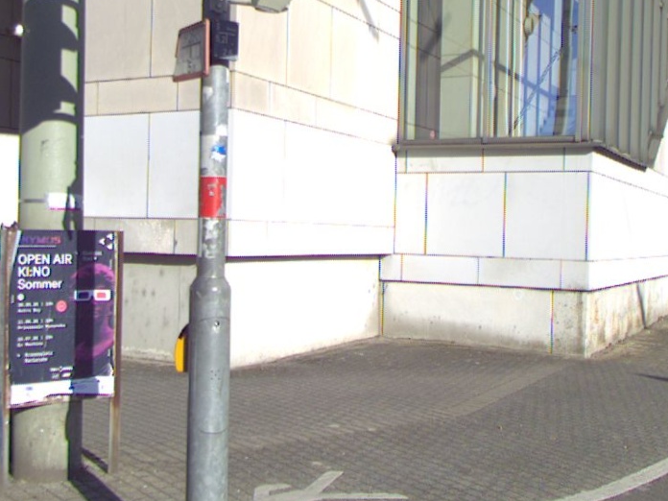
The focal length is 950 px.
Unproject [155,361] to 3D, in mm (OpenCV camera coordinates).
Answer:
(-1683, 998, 8872)

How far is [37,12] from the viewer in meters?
4.77

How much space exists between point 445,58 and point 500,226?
426 centimetres

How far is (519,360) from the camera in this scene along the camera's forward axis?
996cm

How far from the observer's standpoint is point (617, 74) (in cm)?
1184

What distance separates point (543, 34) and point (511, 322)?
28.0 ft

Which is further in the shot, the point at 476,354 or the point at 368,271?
the point at 368,271

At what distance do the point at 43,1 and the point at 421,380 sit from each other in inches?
190

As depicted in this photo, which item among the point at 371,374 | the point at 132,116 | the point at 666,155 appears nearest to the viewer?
the point at 371,374

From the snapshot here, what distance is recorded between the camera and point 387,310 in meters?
12.1

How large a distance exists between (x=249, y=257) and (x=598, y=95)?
180 inches

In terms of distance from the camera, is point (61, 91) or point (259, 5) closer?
point (259, 5)

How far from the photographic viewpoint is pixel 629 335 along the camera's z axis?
512 inches

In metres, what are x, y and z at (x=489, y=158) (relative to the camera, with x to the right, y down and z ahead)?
(1.82, -1.05, 11.47)

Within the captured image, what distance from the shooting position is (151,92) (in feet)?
29.4

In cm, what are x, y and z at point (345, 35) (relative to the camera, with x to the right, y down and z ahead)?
(11, -228, 1051)

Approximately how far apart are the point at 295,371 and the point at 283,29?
3234 millimetres

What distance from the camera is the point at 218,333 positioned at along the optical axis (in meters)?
8.85

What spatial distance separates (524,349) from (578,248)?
1267 mm

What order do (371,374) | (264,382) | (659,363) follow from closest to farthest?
(264,382) → (371,374) → (659,363)

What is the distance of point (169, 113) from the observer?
8.88 metres

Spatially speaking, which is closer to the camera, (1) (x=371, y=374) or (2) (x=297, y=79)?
(1) (x=371, y=374)

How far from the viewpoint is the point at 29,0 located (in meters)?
4.82
